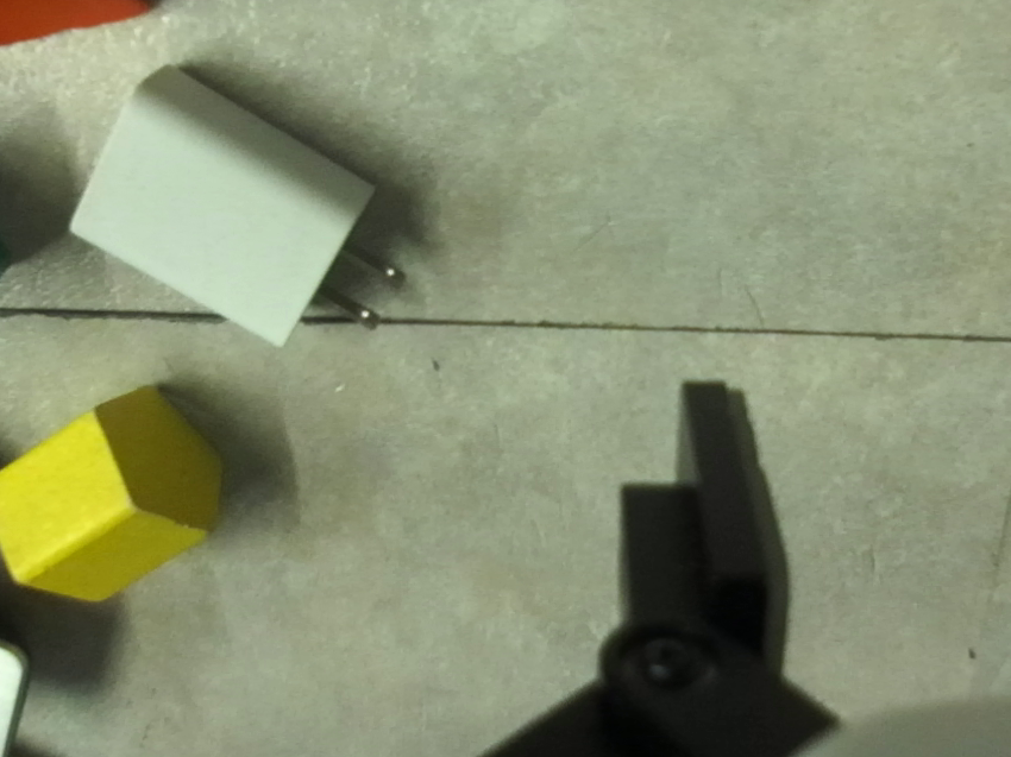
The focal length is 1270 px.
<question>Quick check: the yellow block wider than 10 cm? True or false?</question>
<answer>false</answer>
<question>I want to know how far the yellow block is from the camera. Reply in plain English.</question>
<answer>I'd say 29.3 cm.</answer>
